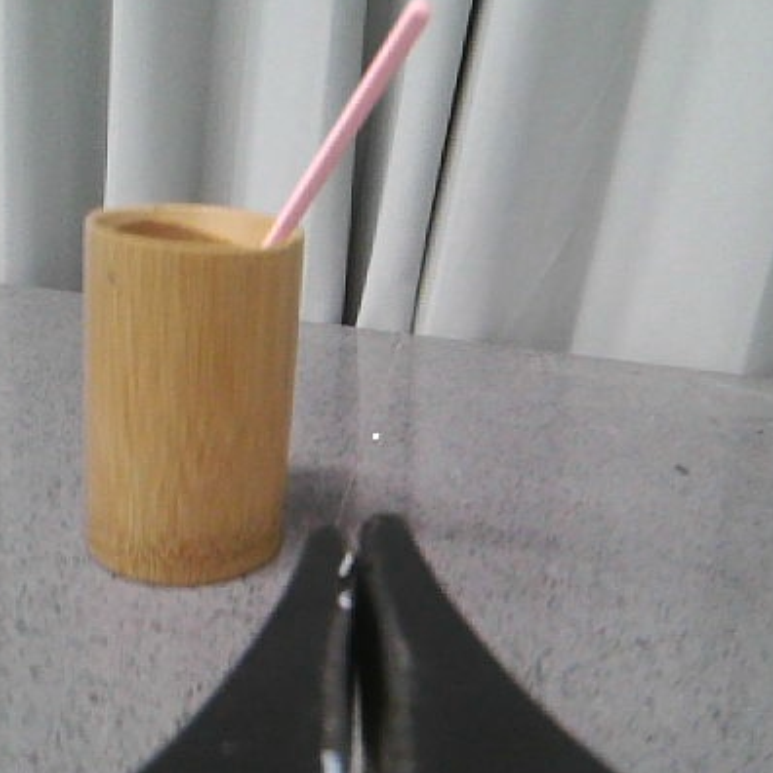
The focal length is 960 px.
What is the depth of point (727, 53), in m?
0.64
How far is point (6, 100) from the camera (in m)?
0.70
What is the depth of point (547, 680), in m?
0.33
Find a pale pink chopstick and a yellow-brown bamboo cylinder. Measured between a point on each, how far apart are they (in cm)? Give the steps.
Pale pink chopstick: at (410, 22), depth ≈ 30.2 cm
Yellow-brown bamboo cylinder: at (190, 305), depth ≈ 32.6 cm
Difference across the image ≈ 11.5 cm
Depth difference = 32.6 - 30.2 = 2.4 cm
Total distance = √(difference across the image² + depth difference²) = √(11.5² + 2.4²) = 11.7 cm
